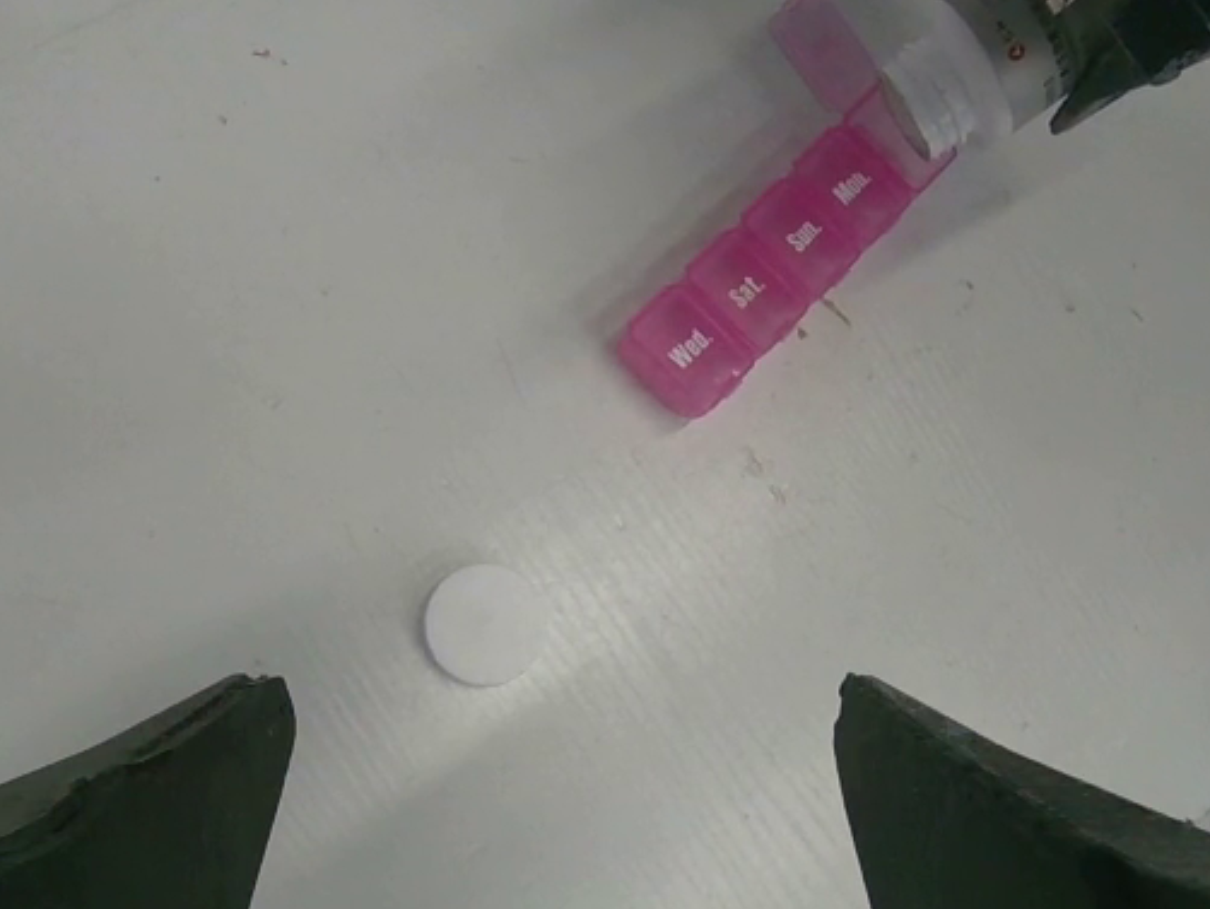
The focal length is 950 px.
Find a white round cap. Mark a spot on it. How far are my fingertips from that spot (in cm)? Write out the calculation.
Where the fingertips would meet: at (555, 695), depth ≈ 14.9 cm
White round cap: at (483, 625), depth ≈ 30.6 cm
Ahead = object depth − fingertip depth = 30.6 − 14.9 = 15.7 cm
Right of the fingertips ≈ -2.3 cm
Down from the fingertips ≈ -0.4 cm
Total distance = √(ahead² + right² + down²) = √(15.7² + (-2.3)² + (-0.4)²) = 15.9 cm
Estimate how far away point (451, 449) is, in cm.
31.3
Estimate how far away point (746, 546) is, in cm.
32.7
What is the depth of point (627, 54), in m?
0.341
